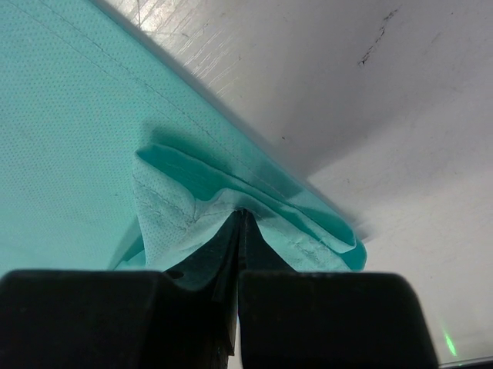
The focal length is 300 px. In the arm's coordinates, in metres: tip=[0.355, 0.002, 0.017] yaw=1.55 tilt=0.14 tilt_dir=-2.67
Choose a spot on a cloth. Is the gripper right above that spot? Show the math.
Cloth: at (125, 171)
Where the gripper would land: (243, 211)
Gap right in the picture ≈ -0.053 m
Gap up in the picture ≈ 0.026 m
Picture right, in the arm's axes = (cos(yaw), sin(yaw)) = (cos(1.55), sin(1.55)) = (0.021, 1.000)
Picture up, in the arm's axes = (-sin(yaw), cos(yaw)) = (-1.000, 0.021)
Move = gap right × picture right + gap up × picture up = -0.053 × (0.021, 1.000) + 0.026 × (-1.000, 0.021) = (-0.027, -0.052) m
New position = tip + move = (0.355, 0.002) + (-0.027, -0.052) = (0.328, -0.050) m
Distance to move = √((-0.027)² + (-0.052)²) = 0.059 m
Lined up (within 0.02 m)? 0.059 ≥ 0.02, so no
